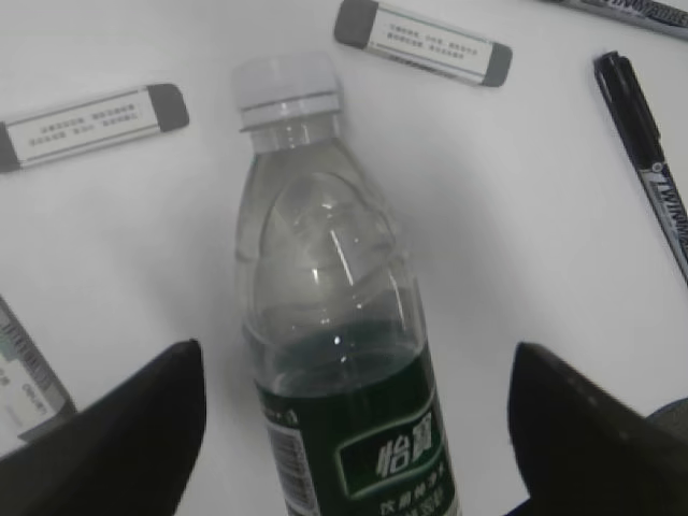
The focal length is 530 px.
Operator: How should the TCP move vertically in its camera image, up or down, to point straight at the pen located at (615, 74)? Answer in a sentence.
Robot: Go up.
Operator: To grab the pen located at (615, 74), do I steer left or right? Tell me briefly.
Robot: Looks like right.
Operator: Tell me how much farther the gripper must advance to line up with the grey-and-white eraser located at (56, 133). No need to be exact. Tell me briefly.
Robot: Close to 7 centimeters.
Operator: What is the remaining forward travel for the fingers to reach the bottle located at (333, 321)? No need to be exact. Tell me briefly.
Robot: Around 4 centimeters to go.
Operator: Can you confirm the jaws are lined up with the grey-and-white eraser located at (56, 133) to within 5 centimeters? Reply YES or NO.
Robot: NO
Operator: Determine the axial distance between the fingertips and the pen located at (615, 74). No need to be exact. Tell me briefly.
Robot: Roughly 12 centimeters ahead of the tips.
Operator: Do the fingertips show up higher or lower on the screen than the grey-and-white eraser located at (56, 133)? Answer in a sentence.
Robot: The fingertips are lower in the image.
